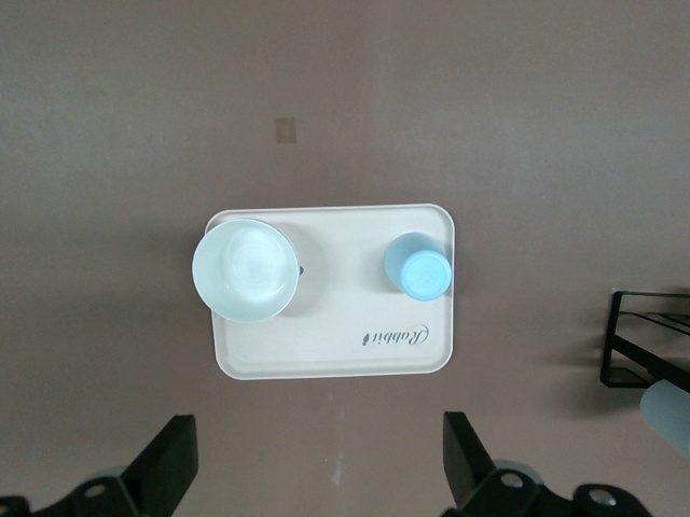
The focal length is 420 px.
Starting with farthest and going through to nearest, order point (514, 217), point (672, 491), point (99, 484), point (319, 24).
1. point (672, 491)
2. point (514, 217)
3. point (319, 24)
4. point (99, 484)

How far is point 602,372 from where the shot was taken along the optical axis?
0.560 metres

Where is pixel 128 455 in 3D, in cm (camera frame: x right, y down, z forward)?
(-30.3, 26.5, 57.1)

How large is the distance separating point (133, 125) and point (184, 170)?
0.257ft

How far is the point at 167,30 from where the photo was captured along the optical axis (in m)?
0.473

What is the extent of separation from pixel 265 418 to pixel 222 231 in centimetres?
26.7

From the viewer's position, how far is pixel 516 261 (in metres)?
0.533

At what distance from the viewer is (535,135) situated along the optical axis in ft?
1.654

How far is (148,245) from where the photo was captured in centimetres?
51.9

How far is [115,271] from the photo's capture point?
524 mm

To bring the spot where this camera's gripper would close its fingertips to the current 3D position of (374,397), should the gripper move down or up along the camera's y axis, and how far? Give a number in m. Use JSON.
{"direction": "down", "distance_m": 0.120}

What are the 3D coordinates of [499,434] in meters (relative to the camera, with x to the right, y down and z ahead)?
(0.210, 0.239, 0.577)

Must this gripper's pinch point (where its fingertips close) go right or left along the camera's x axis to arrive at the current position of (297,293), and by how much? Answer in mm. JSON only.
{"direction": "left", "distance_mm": 55}

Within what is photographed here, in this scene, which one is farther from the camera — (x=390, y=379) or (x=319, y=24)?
(x=390, y=379)

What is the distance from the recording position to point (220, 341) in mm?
542

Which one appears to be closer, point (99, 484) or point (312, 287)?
point (99, 484)

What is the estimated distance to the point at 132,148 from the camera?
497mm

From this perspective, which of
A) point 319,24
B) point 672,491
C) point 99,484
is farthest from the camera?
point 672,491

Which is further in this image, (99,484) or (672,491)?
(672,491)

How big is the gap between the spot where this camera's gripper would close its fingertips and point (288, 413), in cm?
43.0

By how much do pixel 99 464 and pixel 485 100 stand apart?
2.290 ft

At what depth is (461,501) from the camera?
0.114m

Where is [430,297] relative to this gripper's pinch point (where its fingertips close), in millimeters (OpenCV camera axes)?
(98, -25, 282)

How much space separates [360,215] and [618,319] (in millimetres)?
368

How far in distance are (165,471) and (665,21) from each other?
652mm

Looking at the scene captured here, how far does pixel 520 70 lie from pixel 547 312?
30.4 cm

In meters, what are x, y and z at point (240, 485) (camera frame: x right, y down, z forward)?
(-0.151, 0.312, 0.583)
